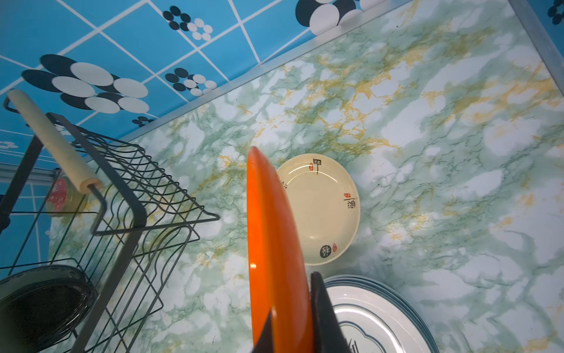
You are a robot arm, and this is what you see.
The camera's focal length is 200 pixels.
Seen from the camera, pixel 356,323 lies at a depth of 0.241 meters.
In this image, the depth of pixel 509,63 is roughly 0.255 meters.
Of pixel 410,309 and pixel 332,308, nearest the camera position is pixel 332,308.
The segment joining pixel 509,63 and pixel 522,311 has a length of 0.281 meters.
